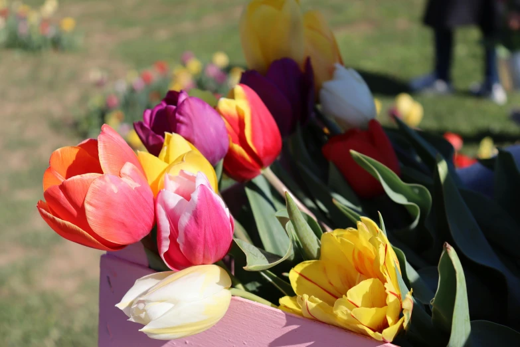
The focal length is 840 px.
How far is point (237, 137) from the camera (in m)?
0.632
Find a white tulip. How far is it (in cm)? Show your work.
Pixel: (178, 301)
Opposite edges: (125, 313), (228, 290)
Apparent size = √((228 − 125)² + (313 − 290)²) = 106 px
True size ≈ 6.6 cm
Depth = focal length × true size / apparent size = 840 × 6.6 / 106 = 52.3 cm
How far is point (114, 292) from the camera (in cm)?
62.0
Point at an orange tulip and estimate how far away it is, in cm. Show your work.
Pixel: (97, 193)
Opposite edges: (66, 147), (131, 242)
Apparent size = √((131 − 66)² + (242 − 147)²) = 115 px
True size ≈ 7.3 cm
Depth = focal length × true size / apparent size = 840 × 7.3 / 115 = 53.3 cm
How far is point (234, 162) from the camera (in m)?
0.637
